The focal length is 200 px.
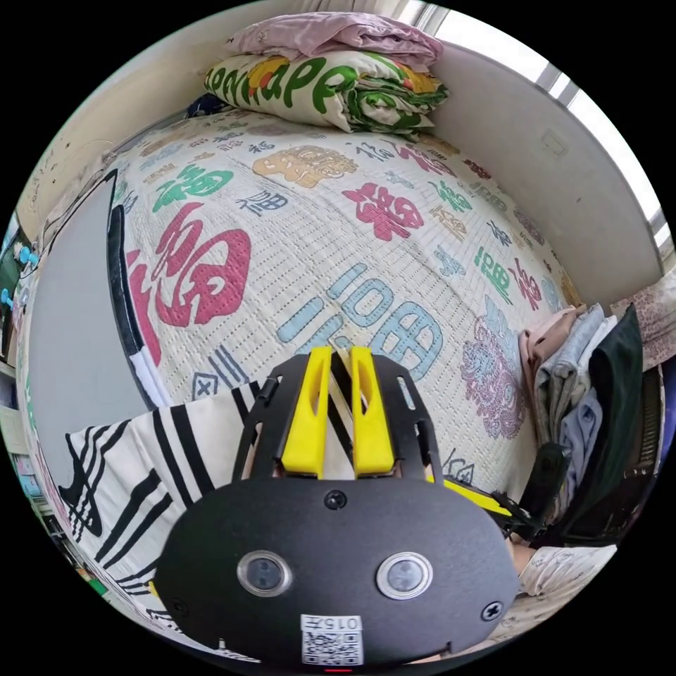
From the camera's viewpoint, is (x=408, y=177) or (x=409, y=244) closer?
(x=409, y=244)

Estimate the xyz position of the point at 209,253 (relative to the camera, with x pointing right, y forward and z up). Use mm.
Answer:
(-190, 234, 132)

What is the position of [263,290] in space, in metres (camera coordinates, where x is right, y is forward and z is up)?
(-0.097, 0.234, 0.069)

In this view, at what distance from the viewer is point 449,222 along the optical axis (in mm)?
368

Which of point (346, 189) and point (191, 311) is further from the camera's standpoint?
point (346, 189)

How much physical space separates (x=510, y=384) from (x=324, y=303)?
0.347m

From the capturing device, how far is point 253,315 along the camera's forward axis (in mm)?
223

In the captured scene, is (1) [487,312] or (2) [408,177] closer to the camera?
(1) [487,312]

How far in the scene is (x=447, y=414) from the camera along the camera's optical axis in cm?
23.4

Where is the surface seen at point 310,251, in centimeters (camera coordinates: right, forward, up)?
(-4.2, 26.3, 13.3)

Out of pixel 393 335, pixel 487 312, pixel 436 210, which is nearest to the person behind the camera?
pixel 393 335

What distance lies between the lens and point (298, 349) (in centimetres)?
22.2

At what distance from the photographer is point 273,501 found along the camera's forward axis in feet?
0.150

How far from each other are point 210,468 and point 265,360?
13.6 centimetres

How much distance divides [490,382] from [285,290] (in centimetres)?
33.9

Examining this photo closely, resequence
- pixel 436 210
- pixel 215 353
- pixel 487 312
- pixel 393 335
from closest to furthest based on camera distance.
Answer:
pixel 215 353 → pixel 393 335 → pixel 487 312 → pixel 436 210

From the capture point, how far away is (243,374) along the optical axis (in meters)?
0.202

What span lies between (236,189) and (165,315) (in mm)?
282

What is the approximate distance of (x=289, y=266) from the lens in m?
0.250

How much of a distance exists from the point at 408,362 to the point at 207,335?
0.250m

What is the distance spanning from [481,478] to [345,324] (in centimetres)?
31.5

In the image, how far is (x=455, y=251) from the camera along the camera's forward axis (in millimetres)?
334

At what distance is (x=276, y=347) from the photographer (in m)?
0.218
